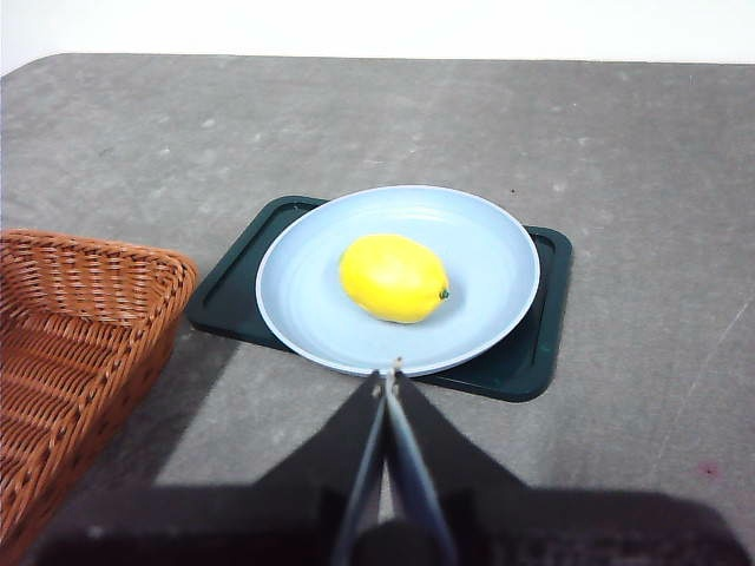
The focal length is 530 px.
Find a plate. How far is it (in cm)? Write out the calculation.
Pixel: (486, 250)
Edges: (256, 280), (537, 280)
Size in pixels = 537 − 256 = 281 px
Real size ≈ 19.4 cm
Distance = focal length × real size / size in pixels = 530 × 19.4 / 281 = 36.6 cm
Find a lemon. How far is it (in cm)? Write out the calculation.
Pixel: (394, 277)
Edges: (356, 239), (430, 313)
Size in pixels = √((430 − 356)² + (313 − 239)²) = 105 px
Real size ≈ 6.9 cm
Distance = focal length × real size / size in pixels = 530 × 6.9 / 105 = 34.8 cm
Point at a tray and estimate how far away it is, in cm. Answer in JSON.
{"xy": [514, 370], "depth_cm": 33.1}
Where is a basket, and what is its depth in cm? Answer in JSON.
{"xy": [90, 307], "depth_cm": 39.6}
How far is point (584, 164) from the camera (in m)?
0.500
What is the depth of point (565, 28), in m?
0.646
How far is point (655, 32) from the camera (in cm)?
62.0
